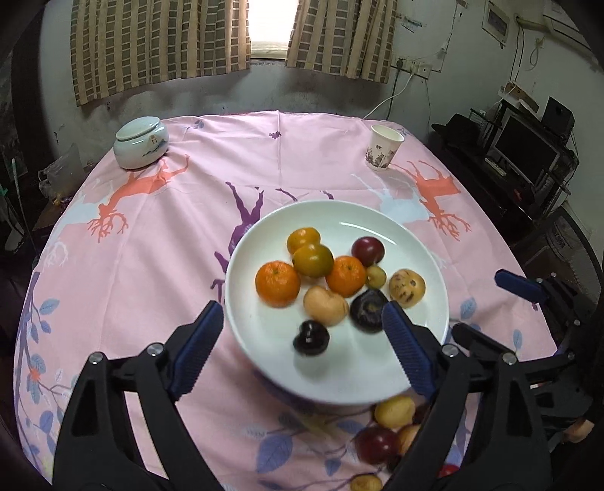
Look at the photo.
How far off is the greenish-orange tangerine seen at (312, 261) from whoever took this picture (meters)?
around 0.229 meters
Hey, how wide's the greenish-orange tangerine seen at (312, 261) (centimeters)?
around 4.0 centimeters
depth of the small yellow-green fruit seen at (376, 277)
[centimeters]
around 25.4 centimeters
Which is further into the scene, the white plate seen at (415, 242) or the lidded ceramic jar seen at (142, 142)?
the lidded ceramic jar
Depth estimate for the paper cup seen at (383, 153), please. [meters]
around 0.425 meters
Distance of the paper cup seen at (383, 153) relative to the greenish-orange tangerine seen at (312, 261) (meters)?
around 0.316 meters
